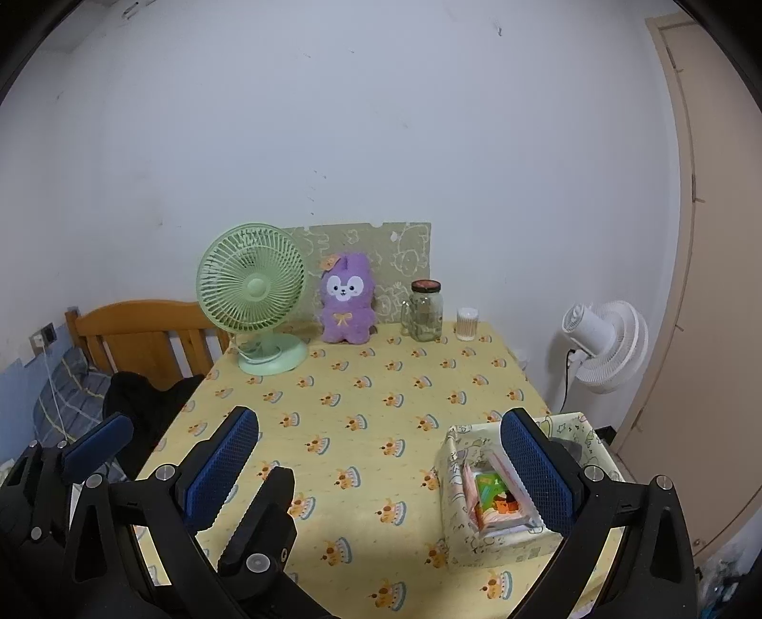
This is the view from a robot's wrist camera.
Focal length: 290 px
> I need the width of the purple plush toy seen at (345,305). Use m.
~0.127 m.
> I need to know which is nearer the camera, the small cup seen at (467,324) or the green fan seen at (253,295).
The green fan.
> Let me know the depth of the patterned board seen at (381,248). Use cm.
~73.8 cm.
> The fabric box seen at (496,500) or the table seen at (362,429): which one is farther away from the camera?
The table.
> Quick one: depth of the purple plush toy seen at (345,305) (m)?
~0.688 m.
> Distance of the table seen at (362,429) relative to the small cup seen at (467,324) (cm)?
~38.4 cm.
